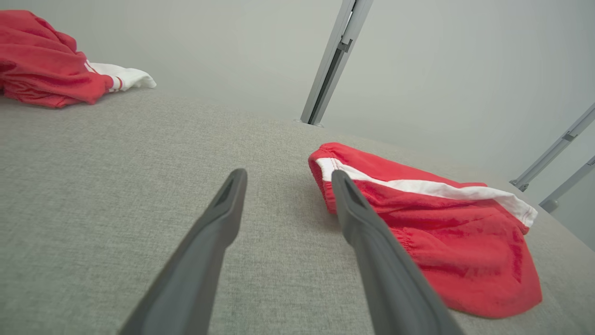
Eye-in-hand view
Operator: Camera distance of the spot at pixel (x=220, y=221)?
Robot: The depth is 7.5 centimeters.
Operator: Estimate the camera's range to the spot at pixel (x=252, y=44).
Robot: Approximately 58.5 centimeters.
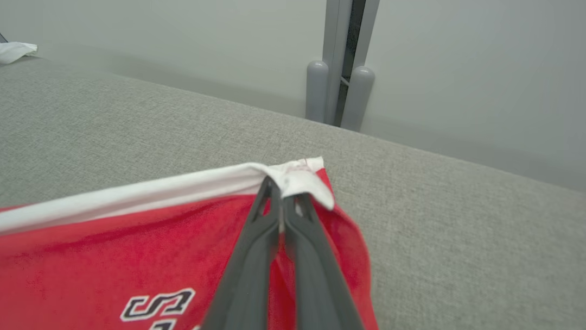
Operator: Camera distance of the spot at pixel (x=418, y=294)?
Robot: The depth is 14.3 centimeters.
Operator: Estimate the camera's range to the spot at pixel (x=173, y=47).
Robot: Approximately 50.0 centimeters.
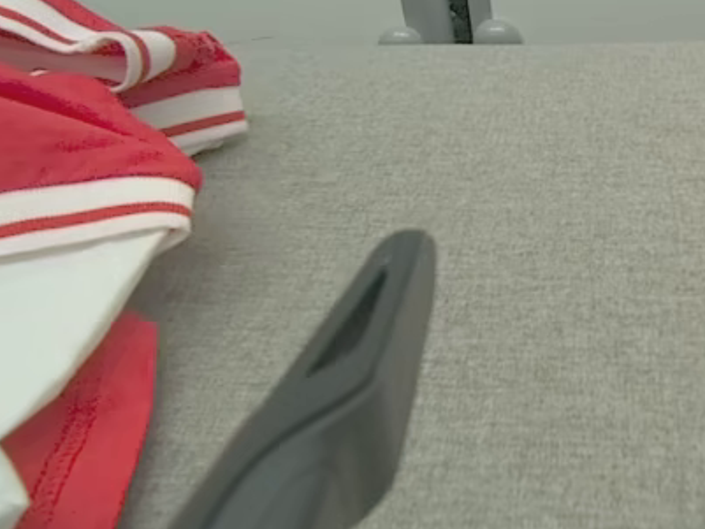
Operator: Camera distance of the spot at pixel (x=385, y=78)?
Robot: The depth is 35.9 centimeters.
Operator: Estimate the camera's range to the spot at pixel (x=79, y=162).
Robot: Approximately 23.8 centimeters.
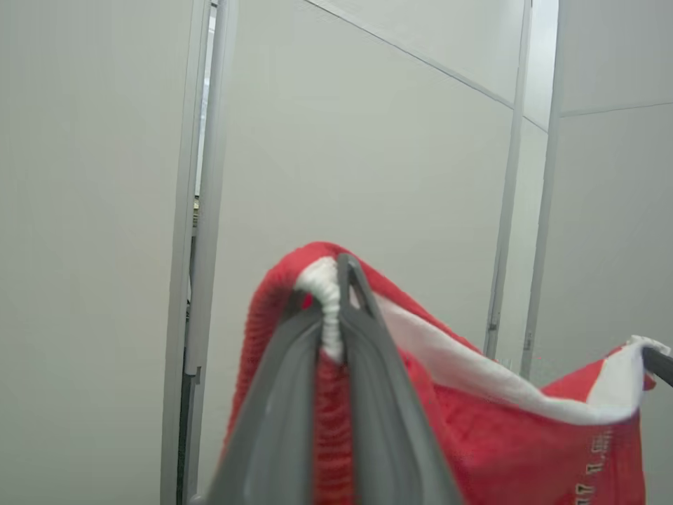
Operator: Camera distance of the spot at pixel (x=174, y=472)?
Robot: The depth is 62.8 centimeters.
Operator: Estimate the camera's range to the spot at pixel (x=226, y=399).
Robot: Approximately 66.8 centimeters.
